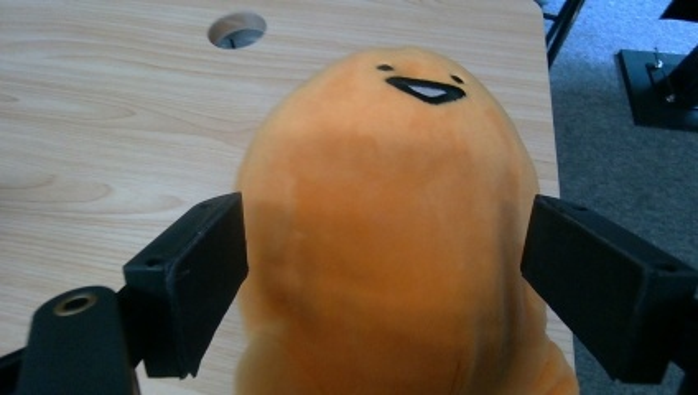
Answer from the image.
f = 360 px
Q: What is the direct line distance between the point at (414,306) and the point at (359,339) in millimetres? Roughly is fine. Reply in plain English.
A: Somewhere around 21 millimeters.
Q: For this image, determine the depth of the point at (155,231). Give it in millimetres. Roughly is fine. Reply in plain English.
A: 210 millimeters or so.
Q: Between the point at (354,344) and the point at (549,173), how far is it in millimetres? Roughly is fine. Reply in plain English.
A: The distance is about 170 millimeters.
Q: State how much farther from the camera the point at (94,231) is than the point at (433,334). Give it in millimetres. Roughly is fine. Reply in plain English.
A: By about 101 millimeters.
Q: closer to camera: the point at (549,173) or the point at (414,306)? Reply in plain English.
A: The point at (414,306), it seems.
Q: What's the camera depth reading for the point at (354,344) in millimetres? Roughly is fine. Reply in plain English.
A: Maybe 115 millimeters.
